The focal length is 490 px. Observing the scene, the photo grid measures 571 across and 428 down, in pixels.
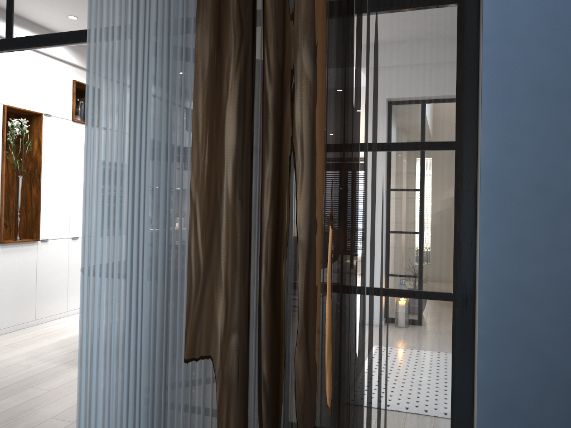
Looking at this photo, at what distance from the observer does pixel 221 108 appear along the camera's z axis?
5.02 feet

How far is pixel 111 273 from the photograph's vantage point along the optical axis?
179 centimetres

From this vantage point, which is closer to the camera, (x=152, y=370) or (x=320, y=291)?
(x=320, y=291)

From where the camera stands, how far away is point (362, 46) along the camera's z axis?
5.85 feet

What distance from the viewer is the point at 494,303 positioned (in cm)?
174

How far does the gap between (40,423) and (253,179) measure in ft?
8.28

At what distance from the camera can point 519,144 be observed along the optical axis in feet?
5.64

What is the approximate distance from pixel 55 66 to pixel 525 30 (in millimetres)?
5465

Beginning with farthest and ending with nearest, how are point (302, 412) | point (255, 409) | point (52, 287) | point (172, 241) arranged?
point (52, 287)
point (172, 241)
point (255, 409)
point (302, 412)

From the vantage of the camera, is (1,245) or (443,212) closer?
(443,212)

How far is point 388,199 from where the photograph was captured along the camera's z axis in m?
1.74

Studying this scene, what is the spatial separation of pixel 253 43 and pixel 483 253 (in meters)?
1.07

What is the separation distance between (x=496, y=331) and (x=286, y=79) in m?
1.13

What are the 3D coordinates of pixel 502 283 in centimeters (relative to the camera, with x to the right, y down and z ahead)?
(76, 29, 173)

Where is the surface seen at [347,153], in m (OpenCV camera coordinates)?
(0.19, -0.15, 1.52)

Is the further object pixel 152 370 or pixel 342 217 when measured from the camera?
pixel 152 370

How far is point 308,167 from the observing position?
1516 mm

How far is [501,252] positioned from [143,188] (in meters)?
1.28

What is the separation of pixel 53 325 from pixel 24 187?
5.24ft

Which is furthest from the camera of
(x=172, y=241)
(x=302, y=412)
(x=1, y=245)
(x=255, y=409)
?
(x=1, y=245)

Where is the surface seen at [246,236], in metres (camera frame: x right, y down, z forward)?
(-0.12, 0.11, 1.55)

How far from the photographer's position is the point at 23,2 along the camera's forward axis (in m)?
2.28

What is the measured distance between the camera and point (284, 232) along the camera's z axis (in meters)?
1.50
